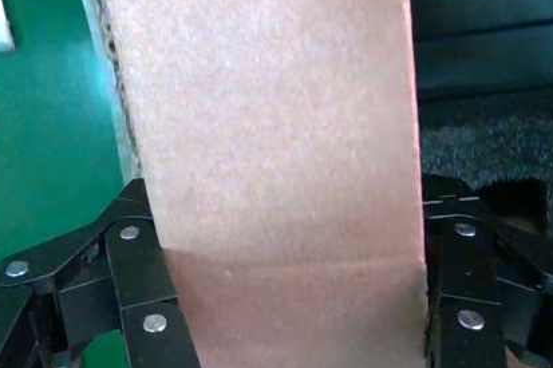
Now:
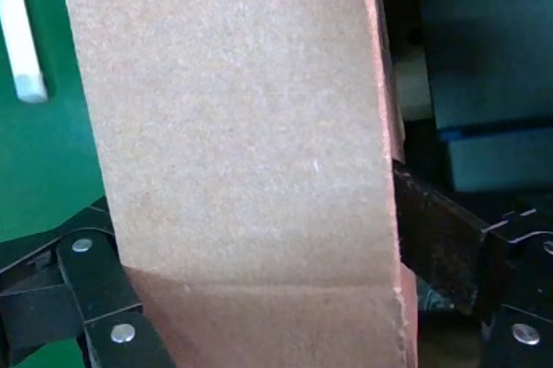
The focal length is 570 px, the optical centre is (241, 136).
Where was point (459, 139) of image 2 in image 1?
hidden
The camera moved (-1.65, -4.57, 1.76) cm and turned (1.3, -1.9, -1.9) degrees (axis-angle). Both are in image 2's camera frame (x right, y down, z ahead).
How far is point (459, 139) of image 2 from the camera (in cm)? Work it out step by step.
In image 1: hidden, so can't triangulate
Estimated depth ~ 38.8 cm
